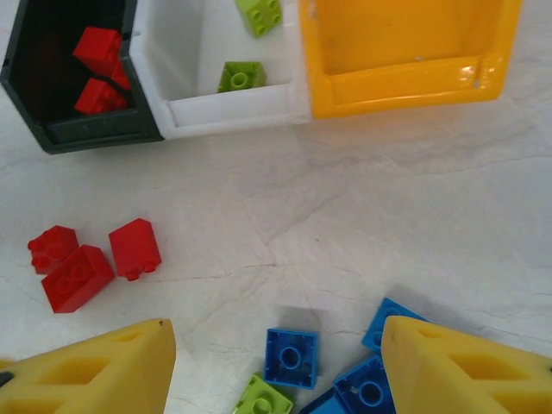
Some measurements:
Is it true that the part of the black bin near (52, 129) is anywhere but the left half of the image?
no
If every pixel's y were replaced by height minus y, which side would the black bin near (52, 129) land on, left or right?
left
